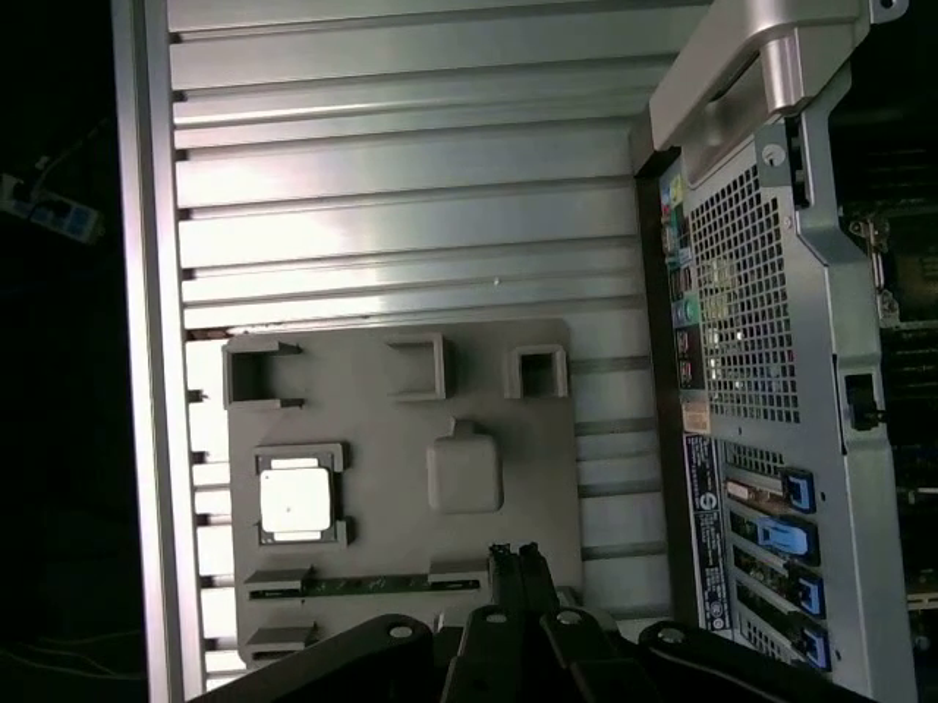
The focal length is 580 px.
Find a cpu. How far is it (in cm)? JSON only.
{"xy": [302, 494], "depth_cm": 34.8}
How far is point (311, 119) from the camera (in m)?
0.38
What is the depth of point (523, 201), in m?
0.37
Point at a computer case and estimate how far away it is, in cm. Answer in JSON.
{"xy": [762, 337], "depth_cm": 25.0}
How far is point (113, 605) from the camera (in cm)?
119.1
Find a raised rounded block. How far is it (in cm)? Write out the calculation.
Position in the image: (465, 473)
Endpoints: (427, 468), (500, 465)
Apparent size = sqrt((500 - 427)^2 + (468 - 465)^2) = 73 px
Physical size ≈ 2.8 cm
Depth = focal length * physical size / apparent size = 580 * 2.8 / 73 = 22.2 cm
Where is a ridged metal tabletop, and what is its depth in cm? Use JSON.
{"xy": [411, 177], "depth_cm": 37.5}
